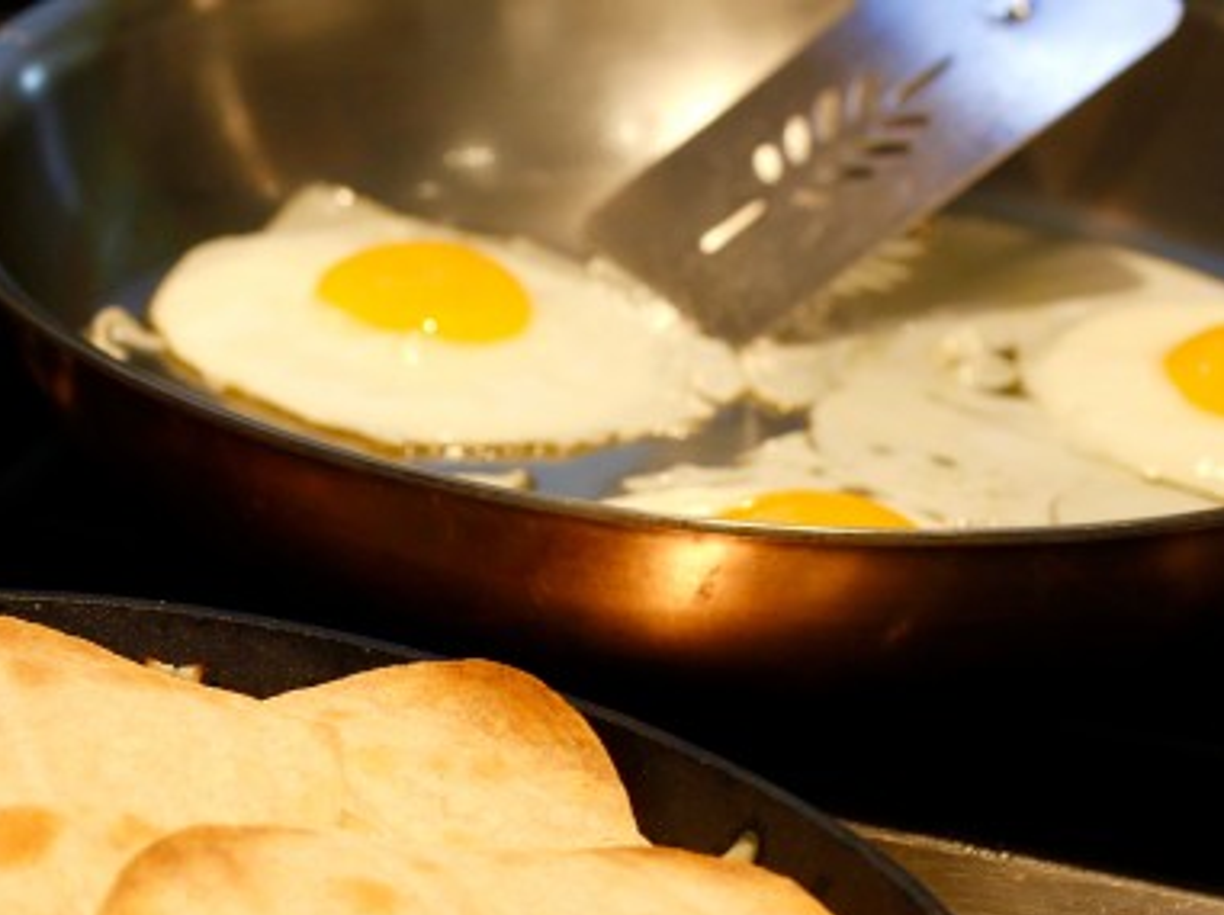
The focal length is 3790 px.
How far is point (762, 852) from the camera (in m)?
0.50
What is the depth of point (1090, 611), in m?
0.59
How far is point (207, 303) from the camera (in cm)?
78.1
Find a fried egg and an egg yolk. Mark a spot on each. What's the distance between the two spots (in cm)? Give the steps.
Fried egg: pixel (432, 335), depth: about 76.7 cm
Egg yolk: pixel (428, 290), depth: about 77.4 cm
Offset in the image plane: about 1.0 cm
Depth offset = 77.4 - 76.7 = 0.7 cm
Total distance = sqrt(offset in the image plane^2 + depth offset^2) = sqrt(1.0^2 + 0.7^2) = 1.2 cm
